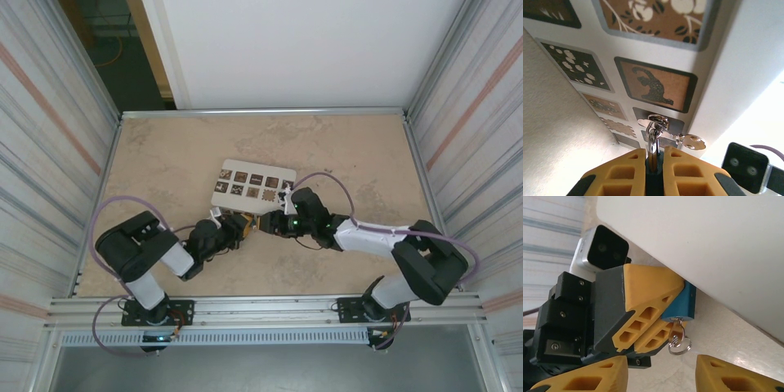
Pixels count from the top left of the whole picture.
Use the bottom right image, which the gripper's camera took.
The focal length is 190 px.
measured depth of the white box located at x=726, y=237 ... 2.7 inches.
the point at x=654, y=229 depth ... 4.2 inches.
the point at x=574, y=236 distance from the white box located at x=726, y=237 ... 24.9 inches.
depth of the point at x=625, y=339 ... 5.2 inches.
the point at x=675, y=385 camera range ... 8.5 inches.
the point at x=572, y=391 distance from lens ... 2.5 inches.
